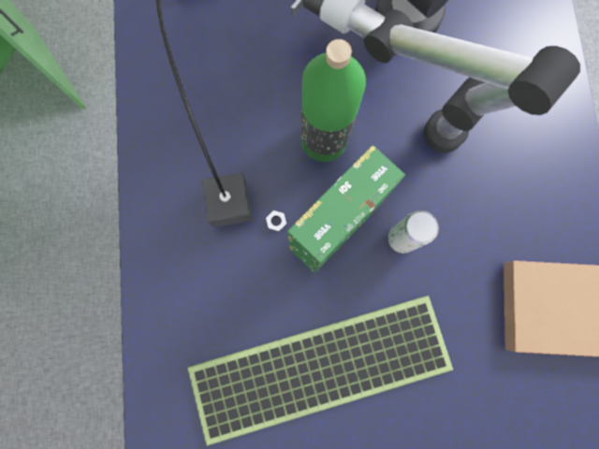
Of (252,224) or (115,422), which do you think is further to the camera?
(115,422)

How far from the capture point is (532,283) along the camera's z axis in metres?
0.789

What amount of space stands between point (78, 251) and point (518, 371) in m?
1.575

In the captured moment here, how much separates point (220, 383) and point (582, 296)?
0.631m

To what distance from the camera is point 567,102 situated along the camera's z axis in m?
0.887

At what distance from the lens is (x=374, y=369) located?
0.787 metres

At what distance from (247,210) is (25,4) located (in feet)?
5.955

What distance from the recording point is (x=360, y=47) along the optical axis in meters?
0.904

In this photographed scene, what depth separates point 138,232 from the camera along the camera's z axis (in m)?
0.841

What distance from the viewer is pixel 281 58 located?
0.899 metres

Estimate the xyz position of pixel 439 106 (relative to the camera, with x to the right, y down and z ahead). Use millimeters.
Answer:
(267, -226, 884)

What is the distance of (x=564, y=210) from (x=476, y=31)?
0.386m

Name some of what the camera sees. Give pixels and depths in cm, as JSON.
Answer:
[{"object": "can", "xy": [413, 231], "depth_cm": 70.8}, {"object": "nut", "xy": [273, 215], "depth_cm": 83.0}]

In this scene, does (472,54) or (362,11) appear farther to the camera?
(362,11)

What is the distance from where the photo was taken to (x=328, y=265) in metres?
0.833

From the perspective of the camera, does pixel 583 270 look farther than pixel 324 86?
Yes

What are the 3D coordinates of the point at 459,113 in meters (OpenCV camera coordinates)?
(0.249, -0.173, 0.723)

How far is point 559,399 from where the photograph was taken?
2.612 ft
